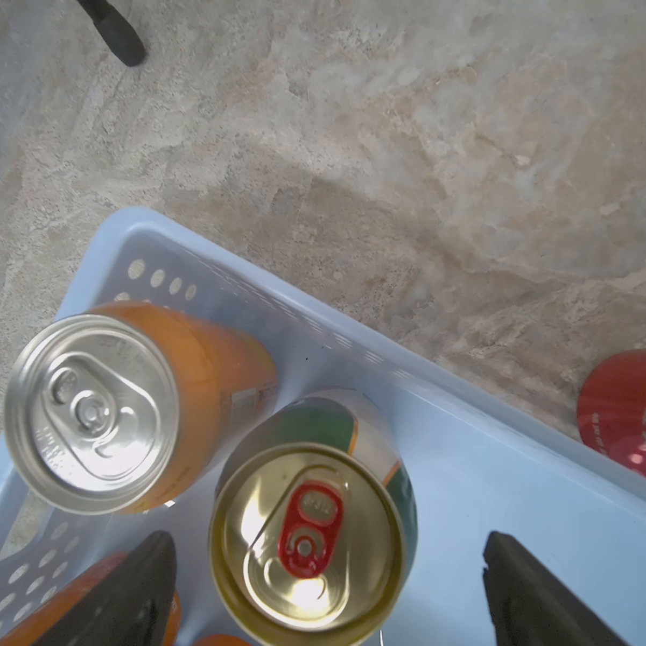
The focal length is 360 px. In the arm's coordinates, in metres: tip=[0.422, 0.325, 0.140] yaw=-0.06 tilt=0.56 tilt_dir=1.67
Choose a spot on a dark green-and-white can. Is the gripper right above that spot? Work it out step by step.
Dark green-and-white can: at (308, 536)
Going straight down, the gripper lands at: (332, 541)
Gap right in the image ≈ -0.007 m
Gap up in the image ≈ 0.001 m
Image right, in the arm's axes = (cos(yaw), sin(yaw)) = (cos(-0.06), sin(-0.06)) = (0.998, -0.060)
Image up, in the arm's axes = (-sin(yaw), cos(yaw)) = (0.060, 0.998)
Move = gap right × image right + gap up × image up = -0.007 × (0.998, -0.060) + 0.001 × (0.060, 0.998) = (-0.007, 0.001) m
New position = tip + move = (0.422, 0.325) + (-0.007, 0.001) = (0.415, 0.326) m
Distance to move = √((-0.007)² + 0.001²) = 0.007 m
Lined up (within 0.02 m)? 0.007 < 0.02, so yes
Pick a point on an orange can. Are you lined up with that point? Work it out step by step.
Orange can: at (96, 411)
Going straight down, the gripper lands at: (332, 541)
Gap right in the image ≈ -0.070 m
Gap up in the image ≈ 0.032 m
Image right, in the arm's axes = (cos(yaw), sin(yaw)) = (cos(-0.06), sin(-0.06)) = (0.998, -0.060)
Image up, in the arm's axes = (-sin(yaw), cos(yaw)) = (0.060, 0.998)
Move = gap right × image right + gap up × image up = -0.070 × (0.998, -0.060) + 0.032 × (0.060, 0.998) = (-0.068, 0.036) m
New position = tip + move = (0.422, 0.325) + (-0.068, 0.036) = (0.354, 0.361) m
Distance to move = √((-0.068)² + 0.036²) = 0.077 m
Lined up (within 0.02 m)? 0.077 ≥ 0.02, so no
